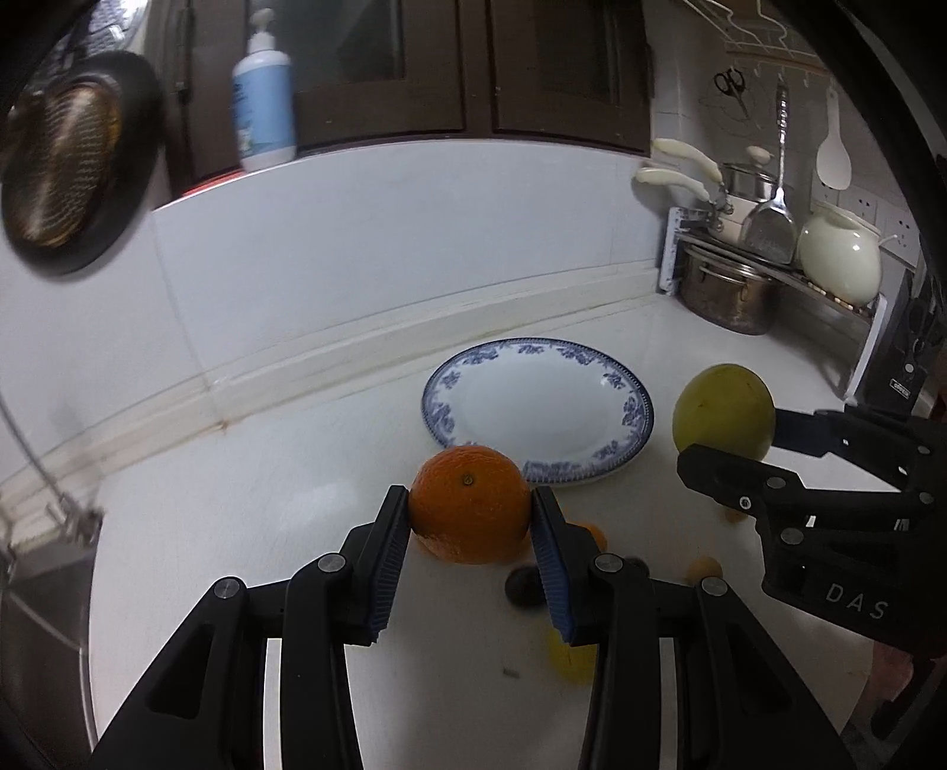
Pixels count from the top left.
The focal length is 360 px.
Input: Is the orange @ [468, 498] less than 7.8 cm wide? Return JSON.
Output: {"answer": true}
Input: Moving the orange @ [468, 498] toward the yellow-green fruit @ [725, 410]: is that a move to the left or to the right in this view? Return JSON.
Output: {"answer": "right"}
Input: With the steel pot @ [725, 292] as the goal, is the required motion of the blue-and-white plate @ [560, 407] to the left or to the right in the image? Return JSON.
Output: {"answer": "right"}
